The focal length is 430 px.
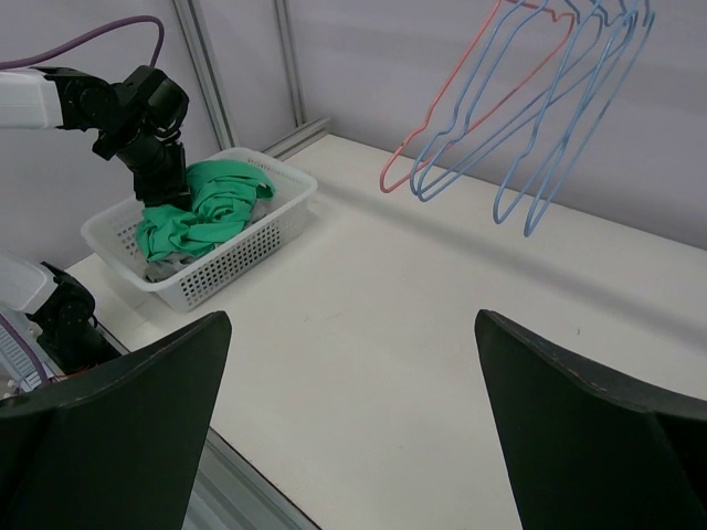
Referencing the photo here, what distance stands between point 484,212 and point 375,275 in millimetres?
272

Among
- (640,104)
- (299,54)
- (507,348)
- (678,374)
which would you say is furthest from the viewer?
(299,54)

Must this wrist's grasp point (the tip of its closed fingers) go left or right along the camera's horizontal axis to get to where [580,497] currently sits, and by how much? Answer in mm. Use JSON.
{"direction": "right", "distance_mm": 45}

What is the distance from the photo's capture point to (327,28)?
98.3cm

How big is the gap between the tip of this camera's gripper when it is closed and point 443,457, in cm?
42.1

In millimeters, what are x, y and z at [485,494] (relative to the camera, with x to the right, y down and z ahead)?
(144, 246, 471)

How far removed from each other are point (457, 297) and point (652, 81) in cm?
44.6

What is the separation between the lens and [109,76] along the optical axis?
787 millimetres

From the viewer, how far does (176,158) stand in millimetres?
627

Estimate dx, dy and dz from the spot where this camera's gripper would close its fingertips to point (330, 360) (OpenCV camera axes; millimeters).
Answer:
(-33, 111, 465)

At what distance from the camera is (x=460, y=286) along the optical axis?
0.702m

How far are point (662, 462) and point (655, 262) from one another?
31.33 inches

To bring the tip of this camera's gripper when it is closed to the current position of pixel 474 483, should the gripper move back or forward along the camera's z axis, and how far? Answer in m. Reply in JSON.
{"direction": "forward", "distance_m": 0.331}

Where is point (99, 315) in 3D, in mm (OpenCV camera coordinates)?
(-427, 75, 716)

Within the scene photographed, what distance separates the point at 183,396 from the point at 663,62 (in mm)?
803

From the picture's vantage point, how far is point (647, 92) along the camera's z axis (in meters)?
0.668

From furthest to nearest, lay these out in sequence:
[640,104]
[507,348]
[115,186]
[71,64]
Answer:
[115,186], [71,64], [640,104], [507,348]

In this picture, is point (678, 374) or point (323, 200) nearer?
point (678, 374)

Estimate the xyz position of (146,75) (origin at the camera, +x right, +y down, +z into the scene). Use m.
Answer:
(-0.266, -0.249, 0.544)

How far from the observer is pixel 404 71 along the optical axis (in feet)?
3.020

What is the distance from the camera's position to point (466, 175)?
3.121 feet

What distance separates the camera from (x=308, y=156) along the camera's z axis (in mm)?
1060

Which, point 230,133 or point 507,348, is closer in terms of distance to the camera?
point 507,348

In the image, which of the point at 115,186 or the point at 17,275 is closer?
the point at 17,275

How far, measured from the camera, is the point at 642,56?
2.120 feet

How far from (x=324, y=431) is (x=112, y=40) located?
30.21 inches

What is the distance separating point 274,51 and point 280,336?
30.40 inches
